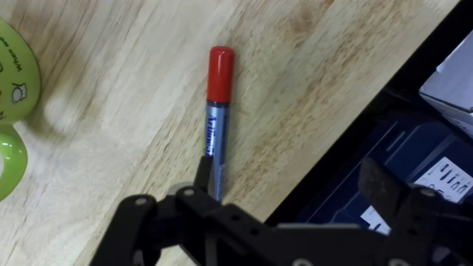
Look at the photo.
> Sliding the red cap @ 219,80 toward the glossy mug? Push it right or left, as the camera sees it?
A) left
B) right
A) left
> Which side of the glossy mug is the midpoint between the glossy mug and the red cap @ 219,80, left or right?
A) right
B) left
A) right
